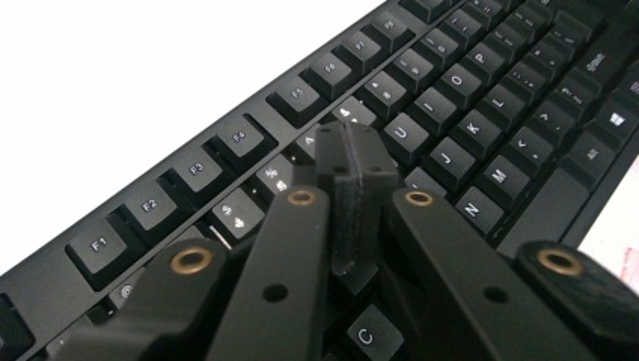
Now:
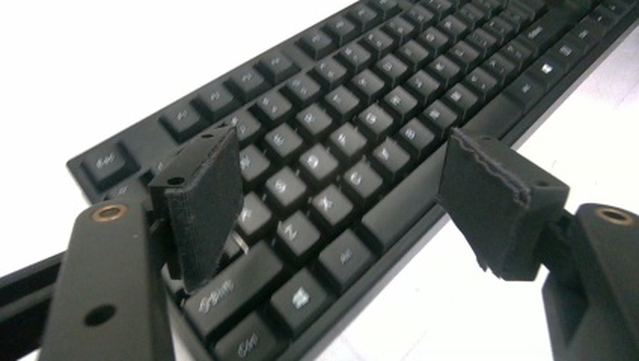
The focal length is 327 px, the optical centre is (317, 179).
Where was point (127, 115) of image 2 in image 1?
[27, 223]
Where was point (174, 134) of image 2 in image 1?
[86, 277]
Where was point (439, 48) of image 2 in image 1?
[470, 97]
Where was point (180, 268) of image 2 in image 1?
on the gripper
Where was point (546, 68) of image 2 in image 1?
[616, 118]
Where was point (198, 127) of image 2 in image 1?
[124, 260]
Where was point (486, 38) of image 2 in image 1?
[531, 76]
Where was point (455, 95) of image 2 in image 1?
[499, 175]
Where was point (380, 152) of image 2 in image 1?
hidden
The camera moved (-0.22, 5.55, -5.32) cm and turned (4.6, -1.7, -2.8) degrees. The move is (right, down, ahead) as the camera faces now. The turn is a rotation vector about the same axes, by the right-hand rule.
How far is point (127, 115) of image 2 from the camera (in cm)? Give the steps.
Same point in image 1: (27, 223)
Lens distortion: small
With the camera's turn undone = (27, 223) rotated by (-4.6, 1.7, 2.8) degrees = (38, 235)
Shift in y = 235 − 115 = 120 px
Pixels from centre = 235 − 179 = 56 px
Depth = (focal length × move down − pixels from centre × move ahead) ÷ shift = (327 × 5.55 − 56 × (-5.32)) ÷ 120 = (1814.85 − (-297.92)) ÷ 120 = 2112.77 ÷ 120 = 17.6 cm
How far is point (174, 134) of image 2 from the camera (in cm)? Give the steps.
Same point in image 1: (86, 277)
Lens distortion: small
With the camera's turn undone = (86, 277) rotated by (-4.6, 1.7, 2.8) degrees = (89, 293)
Shift in y = 293 − 134 = 159 px
Pixels from centre = 293 − 179 = 114 px
Depth = (focal length × move down − pixels from centre × move ahead) ÷ shift = (327 × 5.55 − 114 × (-5.32)) ÷ 159 = (1814.85 − (-606.48)) ÷ 159 = 2421.33 ÷ 159 = 15.2 cm
